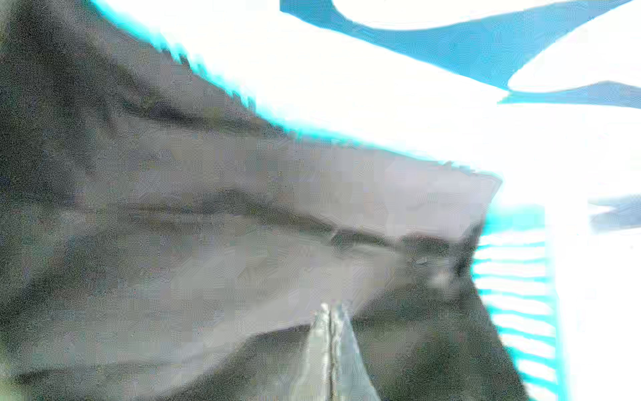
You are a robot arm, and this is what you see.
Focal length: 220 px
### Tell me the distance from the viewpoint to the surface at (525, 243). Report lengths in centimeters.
The distance from the camera to the surface at (525, 243) is 15.3 cm.

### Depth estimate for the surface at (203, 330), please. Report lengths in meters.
From the viewpoint of this photo, the surface at (203, 330) is 0.137 m away.

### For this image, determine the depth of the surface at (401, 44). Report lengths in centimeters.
The z-distance from the camera to the surface at (401, 44) is 12.3 cm.

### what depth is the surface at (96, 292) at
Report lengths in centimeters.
Along the camera's viewing axis, the surface at (96, 292) is 13.0 cm out.

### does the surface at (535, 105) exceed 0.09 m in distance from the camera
Yes.

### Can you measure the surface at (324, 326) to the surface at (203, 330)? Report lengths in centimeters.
The vector from the surface at (324, 326) to the surface at (203, 330) has a length of 10.1 cm.

